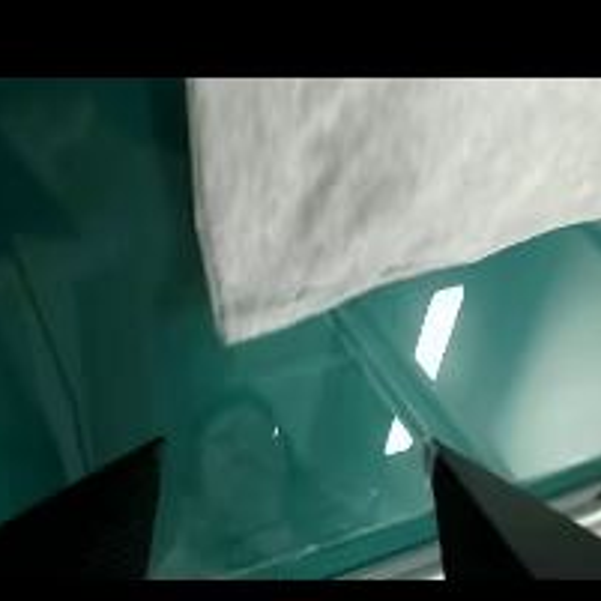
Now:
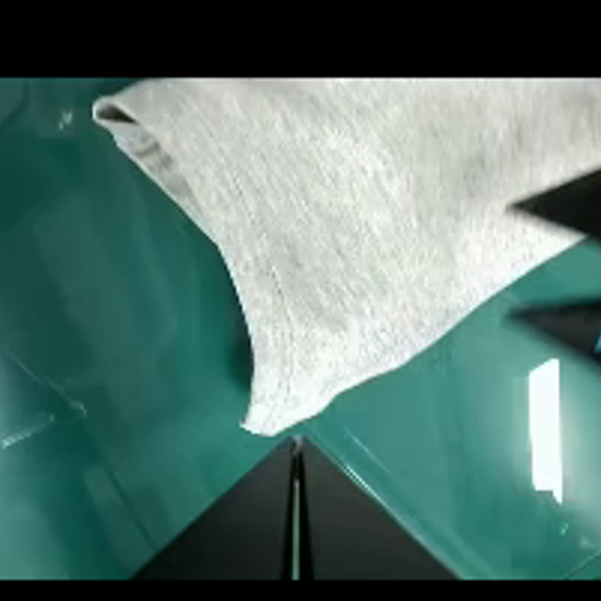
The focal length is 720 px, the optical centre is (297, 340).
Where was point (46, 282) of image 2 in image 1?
out of view
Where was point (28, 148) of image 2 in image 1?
out of view
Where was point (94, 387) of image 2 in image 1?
out of view
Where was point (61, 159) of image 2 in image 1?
out of view
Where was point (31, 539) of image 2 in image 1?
out of view
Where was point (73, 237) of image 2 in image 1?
out of view
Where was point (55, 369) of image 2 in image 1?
out of view
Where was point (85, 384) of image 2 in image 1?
out of view
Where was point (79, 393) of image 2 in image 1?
out of view
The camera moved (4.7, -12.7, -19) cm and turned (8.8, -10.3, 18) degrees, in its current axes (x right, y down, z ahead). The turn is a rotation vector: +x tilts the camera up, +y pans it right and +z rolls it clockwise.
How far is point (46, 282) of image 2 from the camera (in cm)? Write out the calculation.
Match in image 1: out of view, so can't triangulate
Estimated depth ≈ 28.6 cm
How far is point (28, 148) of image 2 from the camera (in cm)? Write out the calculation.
Match in image 1: out of view, so can't triangulate
Estimated depth ≈ 26.4 cm
